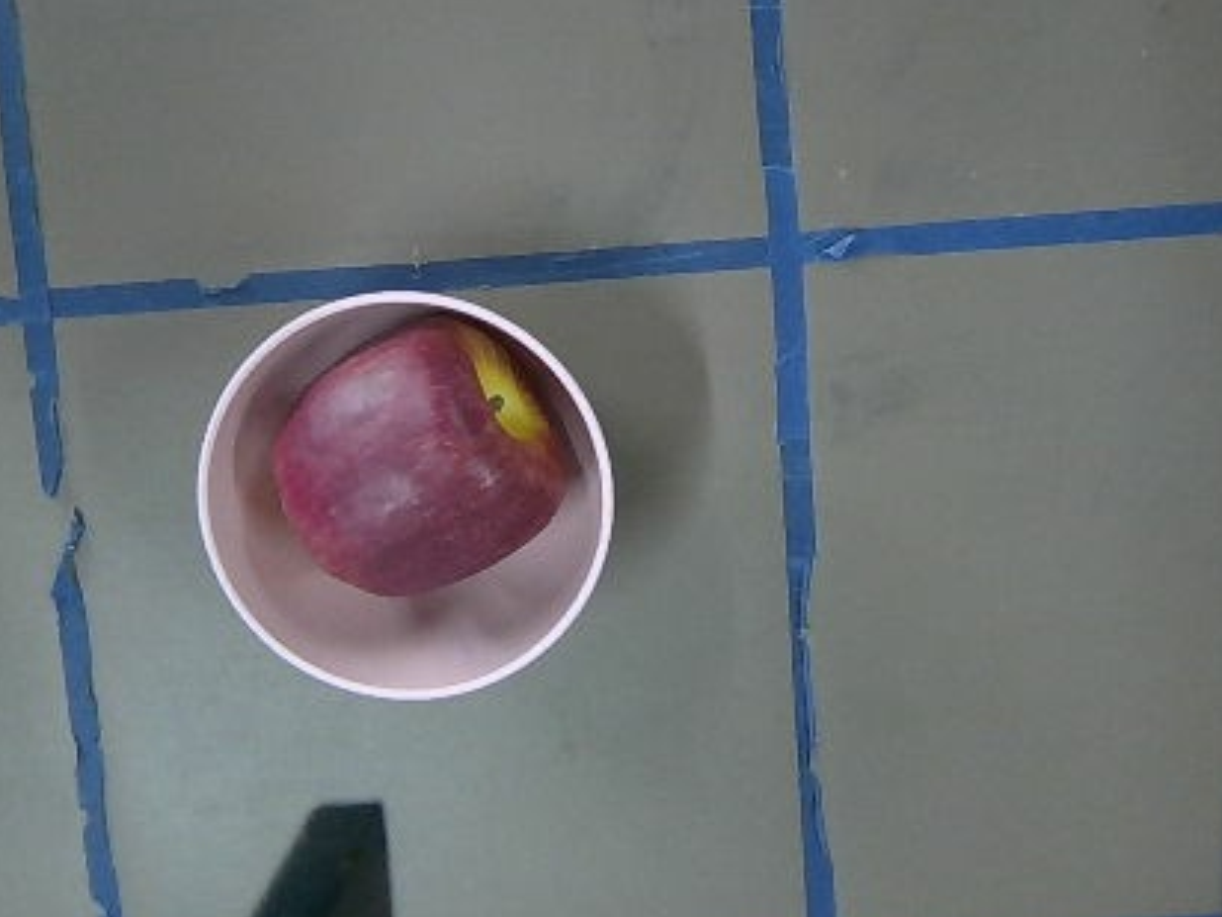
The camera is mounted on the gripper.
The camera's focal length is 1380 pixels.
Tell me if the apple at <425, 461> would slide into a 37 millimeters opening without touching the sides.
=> no
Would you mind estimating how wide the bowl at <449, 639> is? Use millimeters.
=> approximately 119 millimeters
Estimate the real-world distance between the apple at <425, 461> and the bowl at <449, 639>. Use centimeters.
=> approximately 6.7 centimeters
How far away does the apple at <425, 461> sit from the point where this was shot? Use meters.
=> approximately 0.385 meters
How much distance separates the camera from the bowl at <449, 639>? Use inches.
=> approximately 16.5 inches
